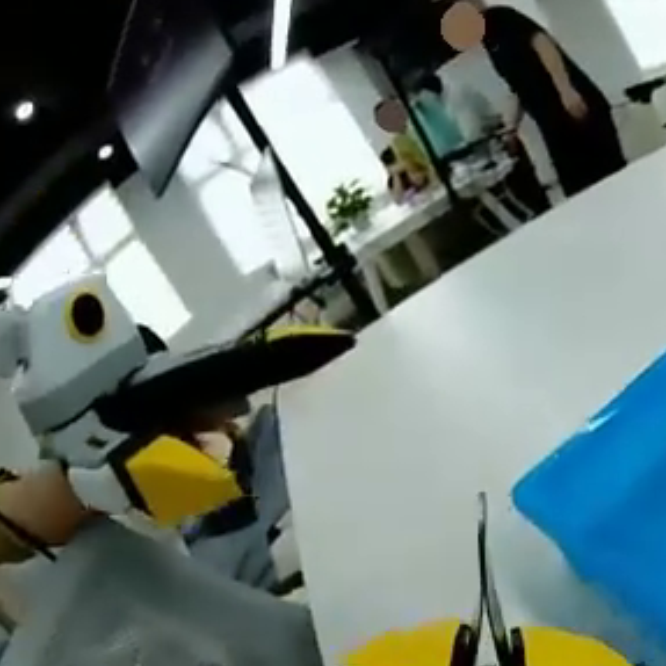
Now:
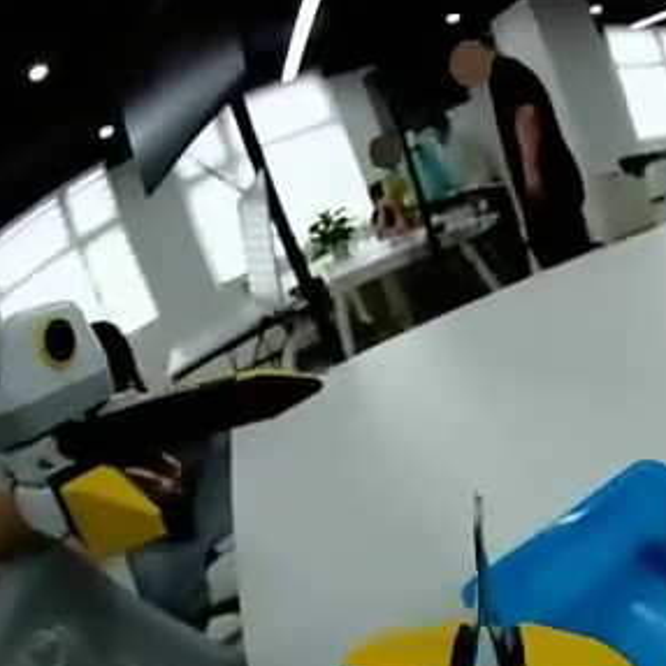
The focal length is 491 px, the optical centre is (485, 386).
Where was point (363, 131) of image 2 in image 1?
[363, 100]
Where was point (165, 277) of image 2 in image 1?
[190, 276]
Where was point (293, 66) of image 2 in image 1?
[280, 52]
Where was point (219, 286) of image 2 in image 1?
[246, 274]
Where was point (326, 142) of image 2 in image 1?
[327, 116]
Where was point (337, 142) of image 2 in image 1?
[339, 116]
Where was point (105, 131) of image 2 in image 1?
[104, 151]
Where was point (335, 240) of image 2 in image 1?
[354, 212]
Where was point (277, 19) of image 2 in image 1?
[255, 10]
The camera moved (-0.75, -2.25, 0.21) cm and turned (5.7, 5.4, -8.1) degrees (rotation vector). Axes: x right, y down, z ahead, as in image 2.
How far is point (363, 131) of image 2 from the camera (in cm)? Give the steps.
Same point in image 1: (363, 100)
Lens distortion: too large to triangulate
Depth by eye ≈ 374.6 cm
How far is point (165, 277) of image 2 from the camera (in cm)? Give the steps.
Same point in image 1: (190, 276)
Lens distortion: too large to triangulate
Depth by eye ≈ 336.7 cm
